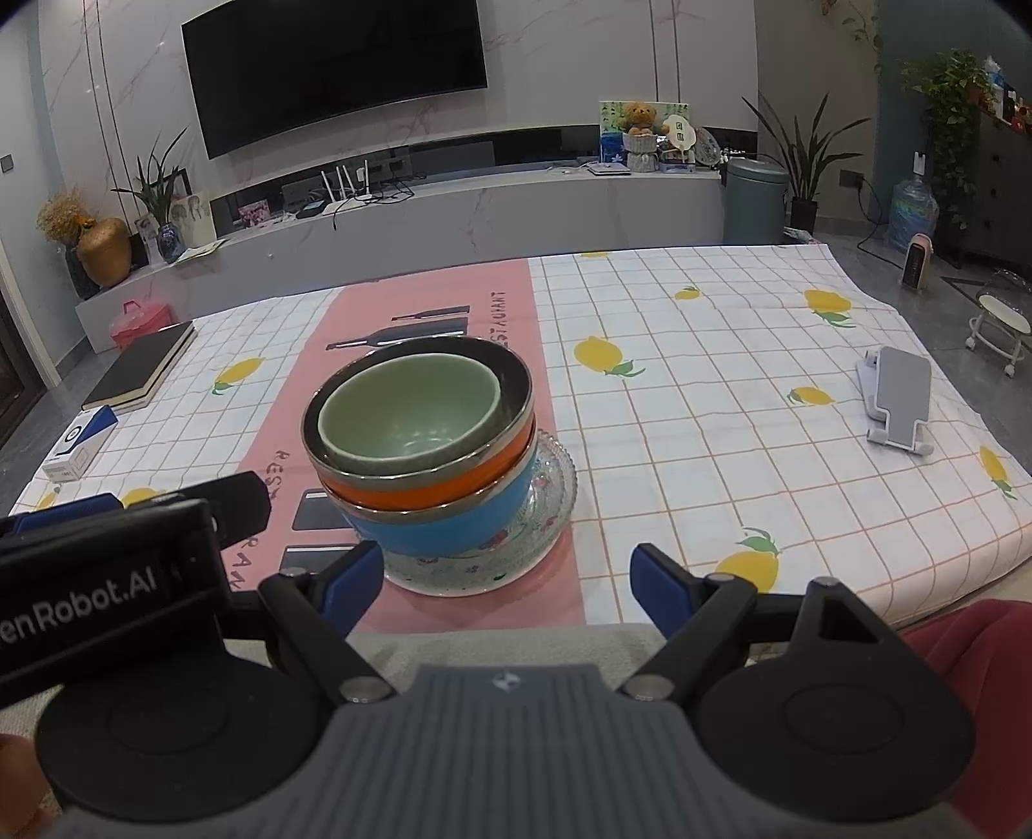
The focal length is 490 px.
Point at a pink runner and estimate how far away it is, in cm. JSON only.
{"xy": [496, 292], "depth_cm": 60.9}
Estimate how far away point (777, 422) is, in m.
0.37
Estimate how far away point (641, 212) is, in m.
1.64
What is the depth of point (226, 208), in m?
1.74
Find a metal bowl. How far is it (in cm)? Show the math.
Position in the image: (489, 461)
Edge pixels: (309, 457), (532, 389)
Apparent size = √((532 - 309)² + (457 - 389)²) = 233 px
Real size ≈ 11.5 cm
Depth = focal length × real size / apparent size = 490 × 11.5 / 233 = 24.2 cm
